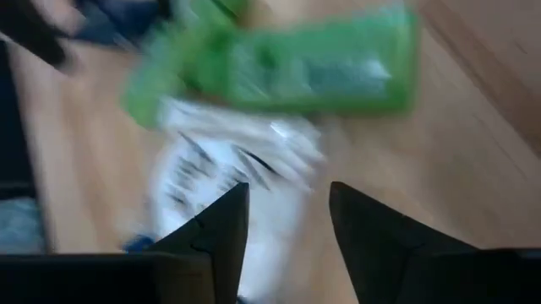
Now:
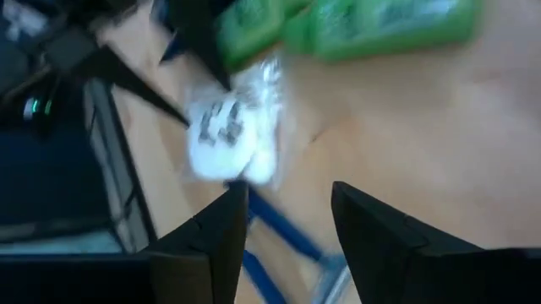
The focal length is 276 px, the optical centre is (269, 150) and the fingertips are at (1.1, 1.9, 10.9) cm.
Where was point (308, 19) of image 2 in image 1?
[224, 60]
